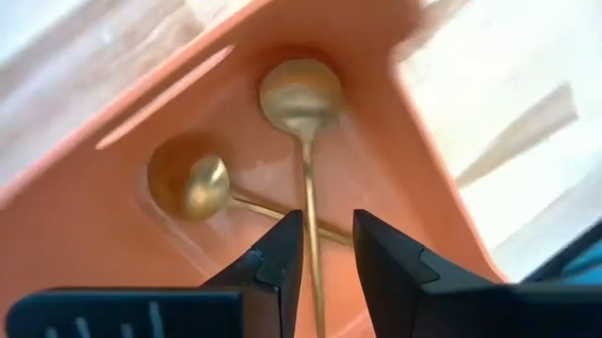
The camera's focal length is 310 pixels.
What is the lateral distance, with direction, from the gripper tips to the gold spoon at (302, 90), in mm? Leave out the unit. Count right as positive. -11
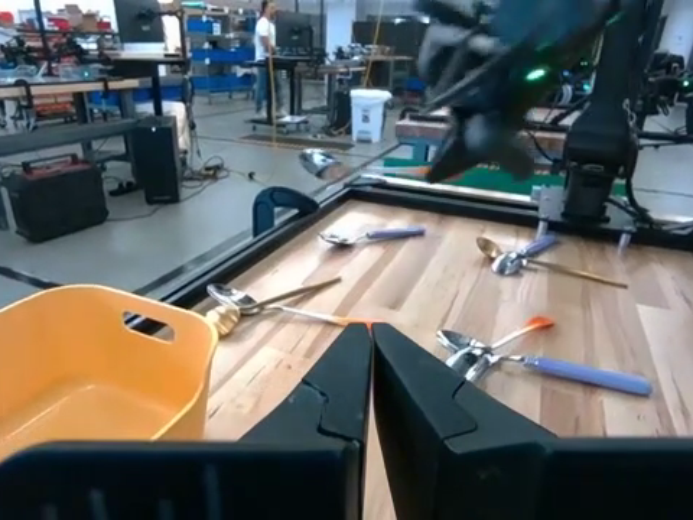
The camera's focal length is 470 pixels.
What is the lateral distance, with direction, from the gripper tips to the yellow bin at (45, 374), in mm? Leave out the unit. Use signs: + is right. -207
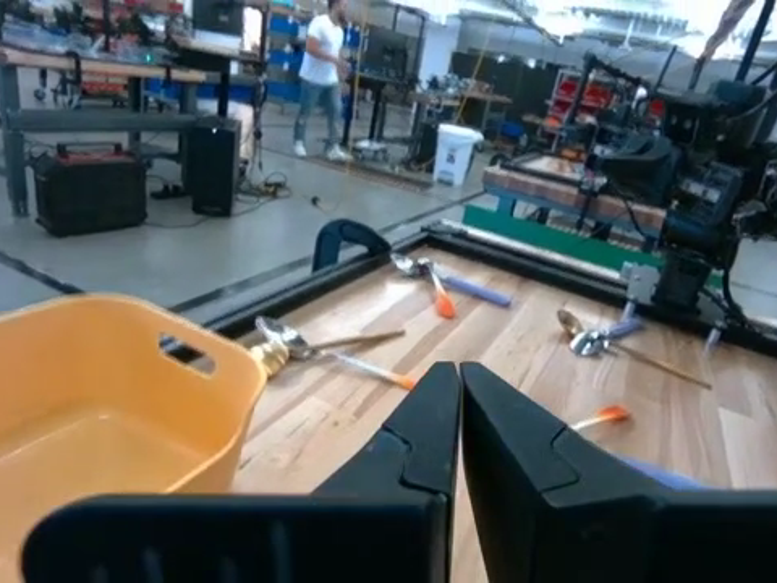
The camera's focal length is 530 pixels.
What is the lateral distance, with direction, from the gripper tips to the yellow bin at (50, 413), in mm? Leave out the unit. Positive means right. -227
